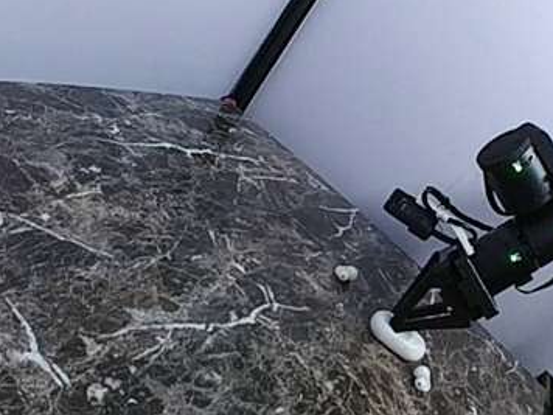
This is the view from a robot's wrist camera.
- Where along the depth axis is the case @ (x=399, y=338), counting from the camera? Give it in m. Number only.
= 0.521
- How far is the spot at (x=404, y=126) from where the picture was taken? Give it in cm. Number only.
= 86.9
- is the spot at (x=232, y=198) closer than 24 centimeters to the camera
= Nope.
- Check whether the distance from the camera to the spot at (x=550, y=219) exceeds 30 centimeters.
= Yep.
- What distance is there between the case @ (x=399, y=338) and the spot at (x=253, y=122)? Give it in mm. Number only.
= 499
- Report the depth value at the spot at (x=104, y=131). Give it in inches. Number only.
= 21.9
